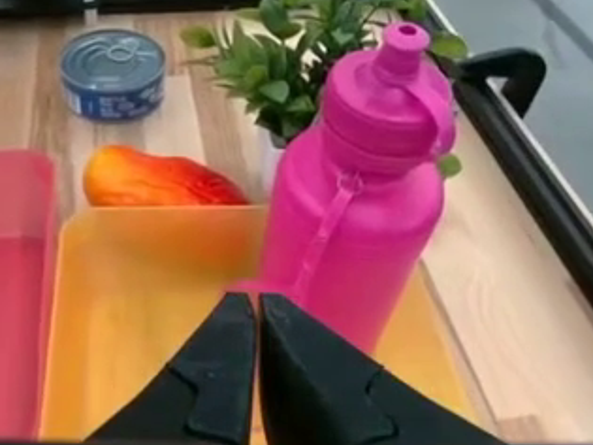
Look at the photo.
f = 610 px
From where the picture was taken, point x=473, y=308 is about 40.8 cm away.
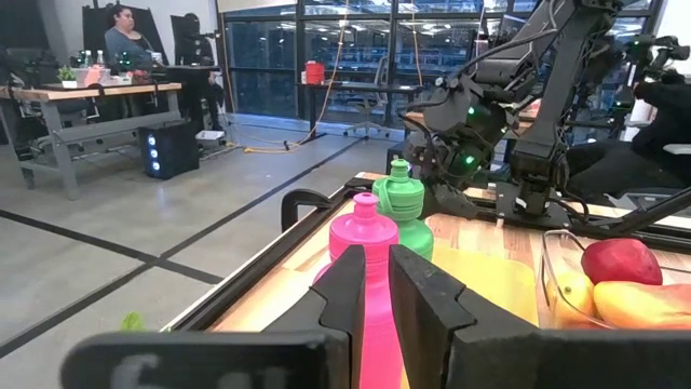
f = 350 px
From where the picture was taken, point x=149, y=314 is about 166.0 cm away.
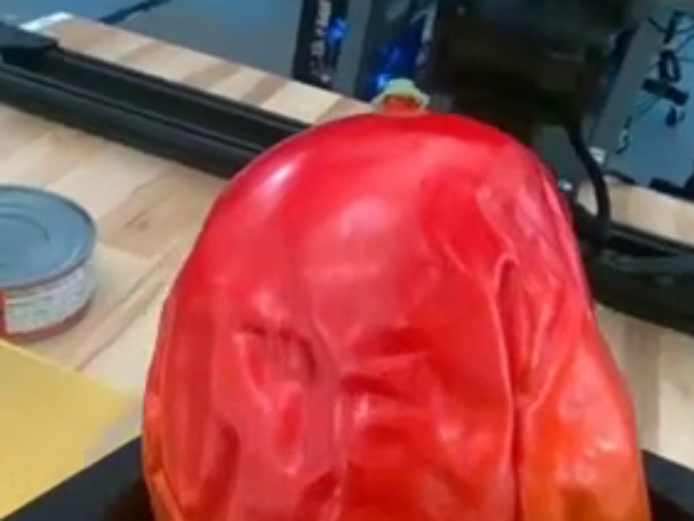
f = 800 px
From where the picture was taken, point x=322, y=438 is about 7.3 cm away.
